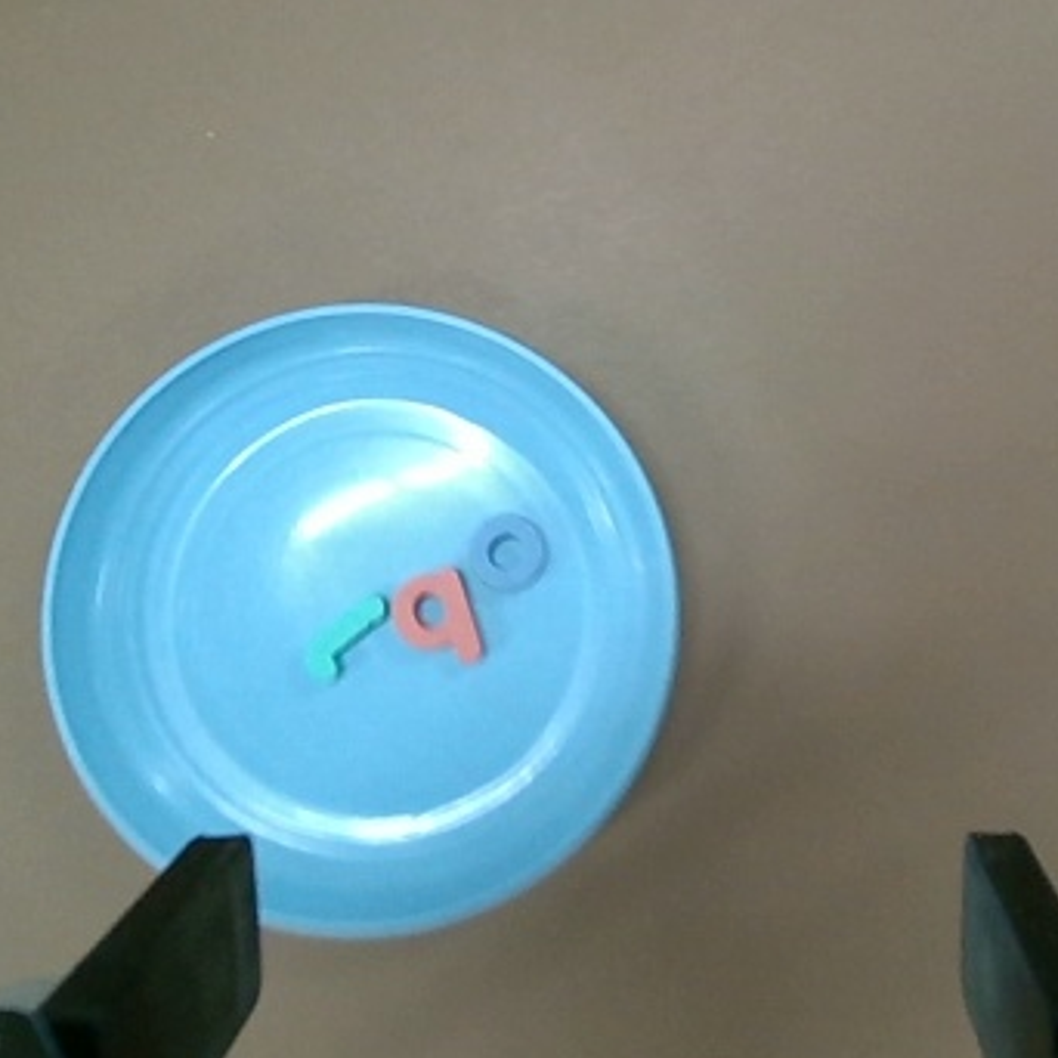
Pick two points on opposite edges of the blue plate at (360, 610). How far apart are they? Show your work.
Real span ≈ 19.9 cm
Edges: (84, 470), (639, 763)
Span in the image = √((639 − 84)² + (763 − 470)²) = 628 px
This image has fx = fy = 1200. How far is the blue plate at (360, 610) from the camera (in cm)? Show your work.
Depth = focal length × real span / span in the image = 1200 × 19.9 / 628 = 38.0 cm
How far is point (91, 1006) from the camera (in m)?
0.114
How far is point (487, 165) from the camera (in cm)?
41.1
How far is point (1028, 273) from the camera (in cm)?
42.3
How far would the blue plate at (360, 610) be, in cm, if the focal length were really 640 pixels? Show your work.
Depth = focal length × real span / span in the image = 640 × 19.9 / 628 = 20.3 cm
